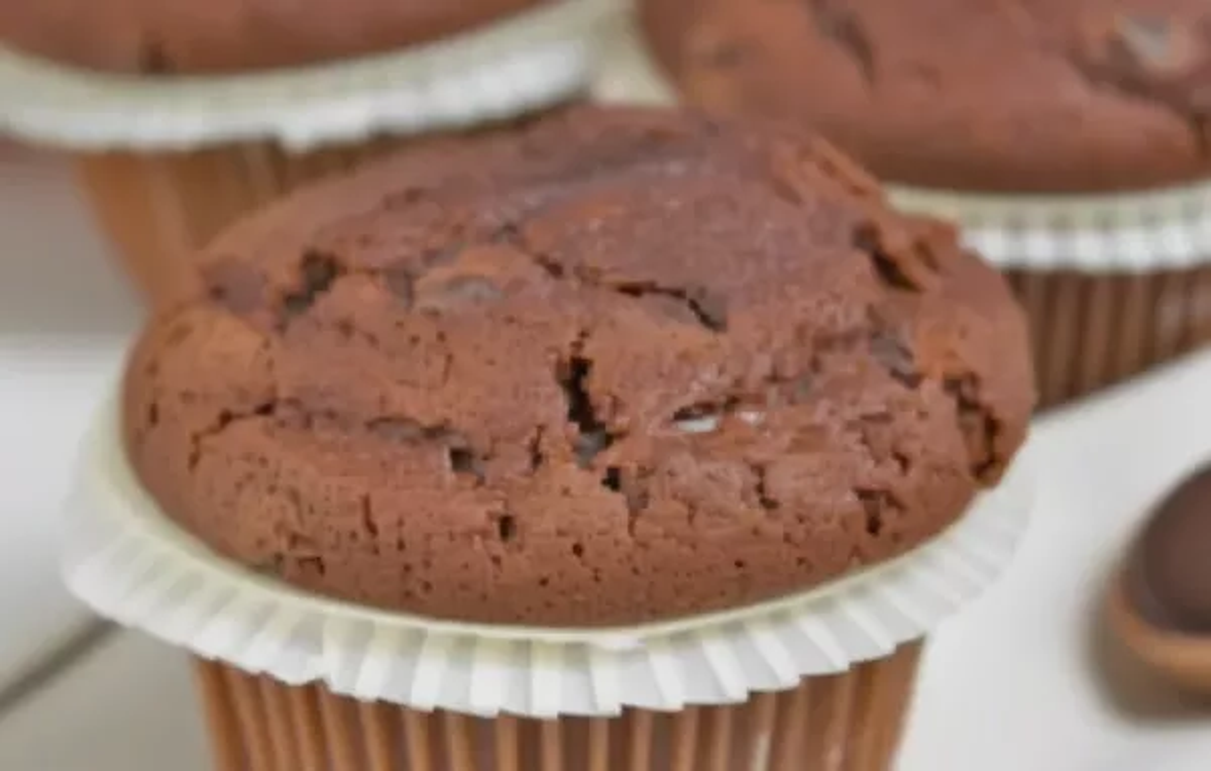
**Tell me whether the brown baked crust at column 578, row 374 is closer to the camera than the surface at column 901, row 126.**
Yes

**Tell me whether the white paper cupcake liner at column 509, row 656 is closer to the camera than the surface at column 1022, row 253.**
Yes

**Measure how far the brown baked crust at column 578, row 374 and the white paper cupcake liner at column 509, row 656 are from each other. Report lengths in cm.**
2.3

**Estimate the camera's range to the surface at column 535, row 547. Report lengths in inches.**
9.1

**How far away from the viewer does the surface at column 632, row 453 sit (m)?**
0.233

